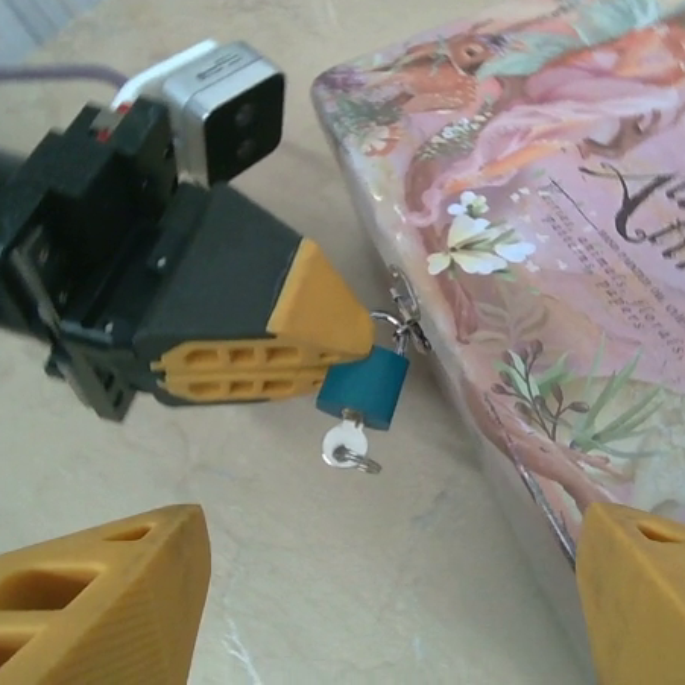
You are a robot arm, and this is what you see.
The pink tin located at (637, 230) and the key located at (347, 445) differ in distance from the gripper's fingertips, and the farther object is the pink tin.
For the pink tin located at (637, 230) to get to the small blue padlock located at (366, 386), it must be dragged across the image to the left.
In image terms, the vertical direction the small blue padlock located at (366, 386) must move to reach the pink tin located at (637, 230) is up.
